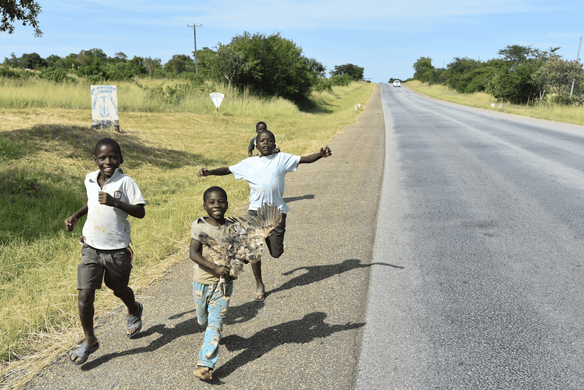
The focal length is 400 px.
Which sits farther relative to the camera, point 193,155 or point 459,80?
point 459,80

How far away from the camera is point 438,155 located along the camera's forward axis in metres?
12.0

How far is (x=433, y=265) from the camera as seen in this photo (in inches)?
185

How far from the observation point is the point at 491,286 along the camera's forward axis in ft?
13.5

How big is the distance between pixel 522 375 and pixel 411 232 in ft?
10.3

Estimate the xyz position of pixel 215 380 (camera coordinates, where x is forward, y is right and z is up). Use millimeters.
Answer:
(2809, -535, -1297)

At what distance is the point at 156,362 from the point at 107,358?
16.3 inches

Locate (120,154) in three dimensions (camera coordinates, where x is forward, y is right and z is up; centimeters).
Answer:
(314, -134, 31)

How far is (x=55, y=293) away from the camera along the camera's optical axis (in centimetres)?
405

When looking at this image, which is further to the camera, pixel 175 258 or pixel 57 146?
pixel 57 146

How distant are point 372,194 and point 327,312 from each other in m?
4.62

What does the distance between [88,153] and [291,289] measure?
8577 millimetres

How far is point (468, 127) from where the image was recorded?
1881 cm

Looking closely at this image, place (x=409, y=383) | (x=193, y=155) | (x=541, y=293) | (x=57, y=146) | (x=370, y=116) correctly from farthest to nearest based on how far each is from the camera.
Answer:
1. (x=370, y=116)
2. (x=193, y=155)
3. (x=57, y=146)
4. (x=541, y=293)
5. (x=409, y=383)

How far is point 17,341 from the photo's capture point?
3.25 m

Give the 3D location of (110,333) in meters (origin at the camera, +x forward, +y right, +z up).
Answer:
(3.45, -1.56, -1.19)

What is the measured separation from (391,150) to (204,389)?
11.6 meters

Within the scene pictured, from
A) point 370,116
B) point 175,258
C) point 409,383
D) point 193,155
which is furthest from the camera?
point 370,116

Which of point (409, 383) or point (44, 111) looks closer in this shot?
point (409, 383)

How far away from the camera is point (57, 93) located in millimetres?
17188

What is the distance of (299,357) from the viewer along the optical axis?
3039mm

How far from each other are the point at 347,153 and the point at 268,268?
8.58 metres

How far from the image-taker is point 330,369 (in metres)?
2.88
